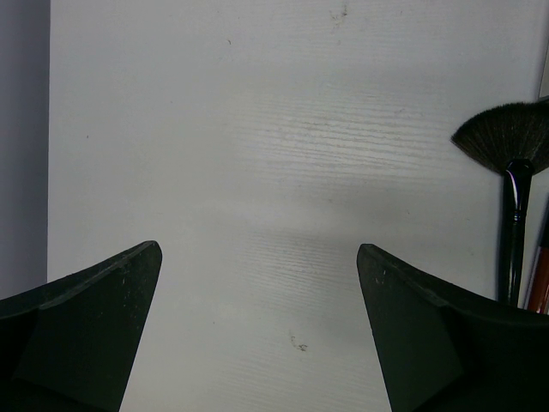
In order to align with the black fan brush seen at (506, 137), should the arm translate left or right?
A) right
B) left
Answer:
A
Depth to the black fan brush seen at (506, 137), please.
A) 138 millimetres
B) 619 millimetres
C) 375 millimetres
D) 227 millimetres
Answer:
D
